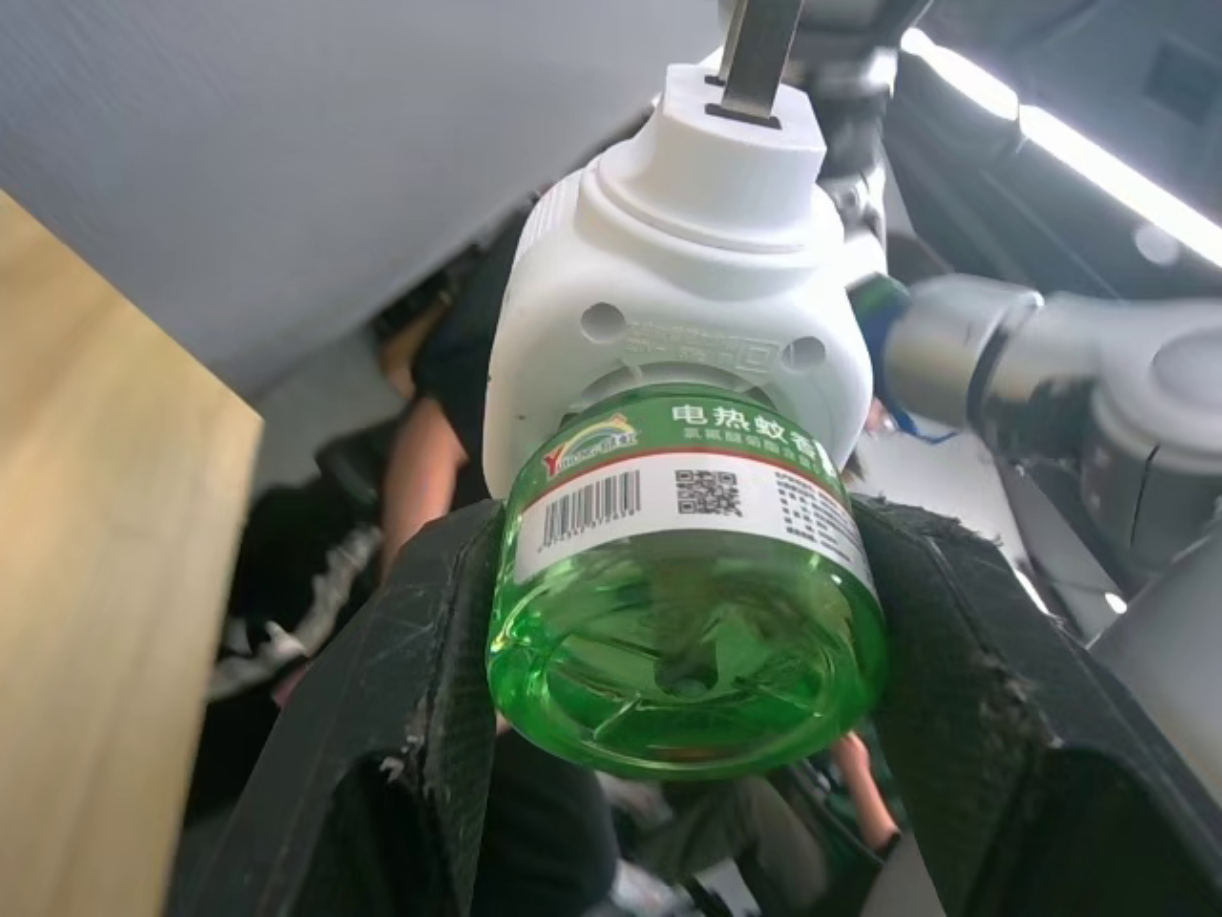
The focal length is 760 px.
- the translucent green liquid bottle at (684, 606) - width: 1.5 inches
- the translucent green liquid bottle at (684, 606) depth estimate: 2.9 inches
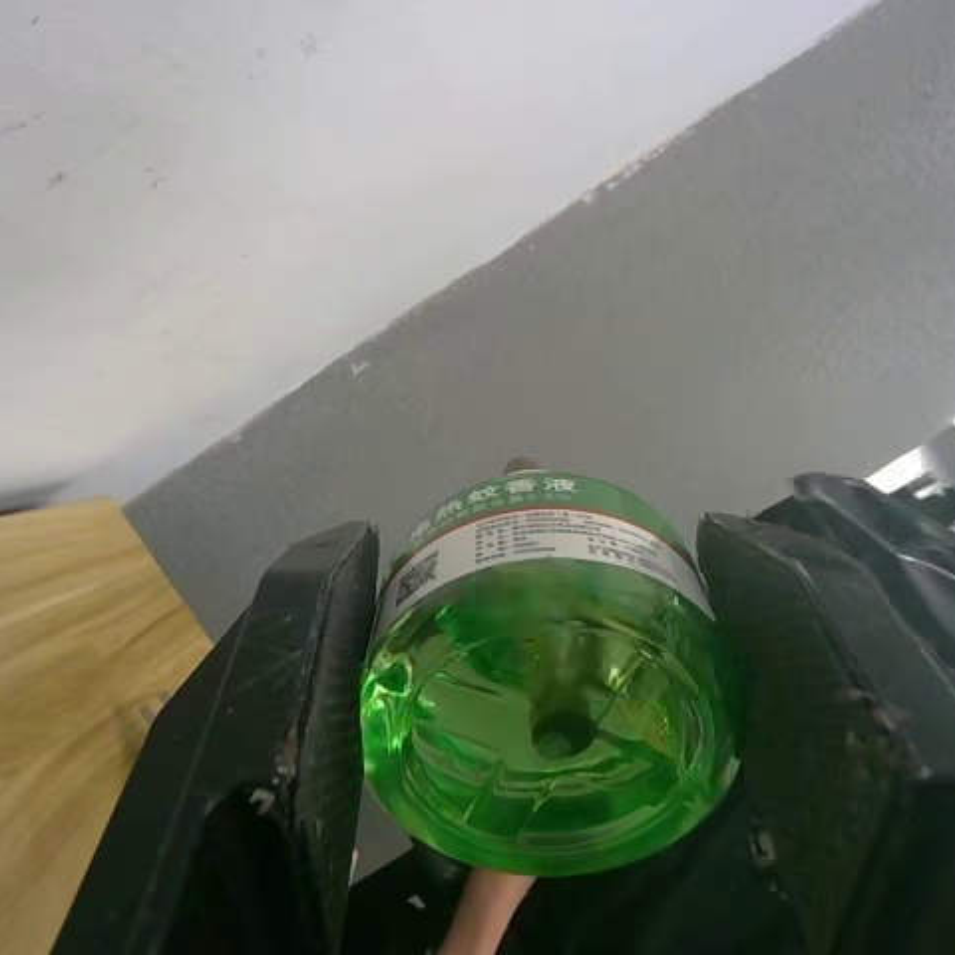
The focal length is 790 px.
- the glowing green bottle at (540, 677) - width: 1.5 inches
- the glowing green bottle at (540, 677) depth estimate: 3.3 inches
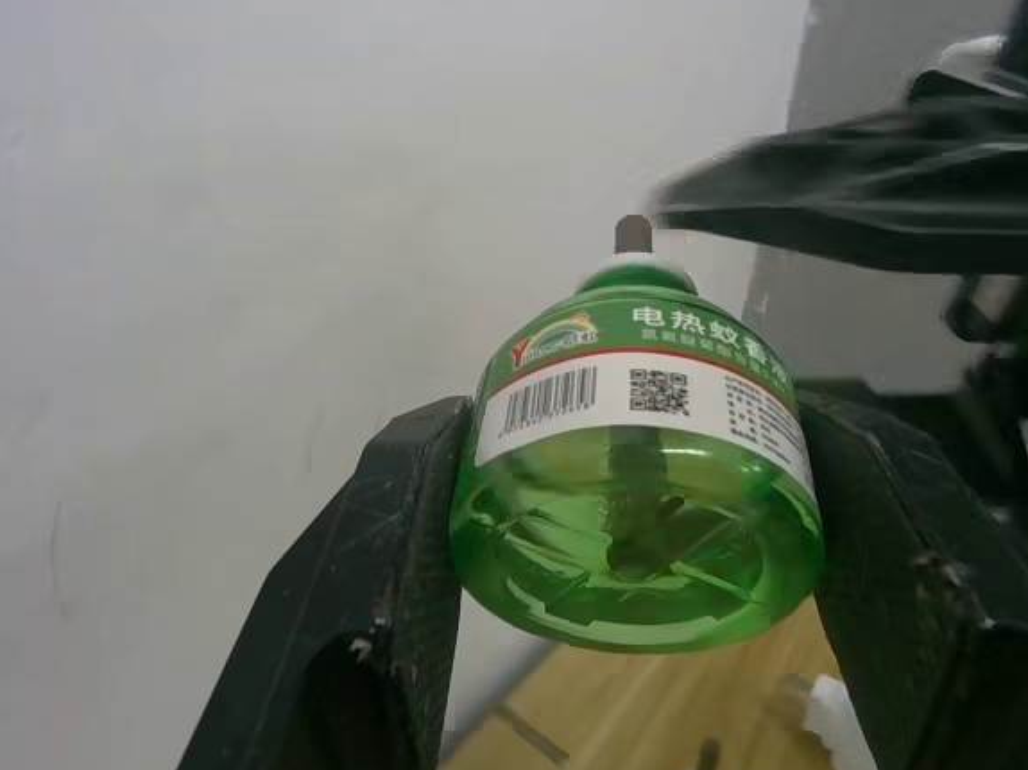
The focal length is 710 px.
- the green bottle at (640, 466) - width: 1.9 inches
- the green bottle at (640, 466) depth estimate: 2.7 inches
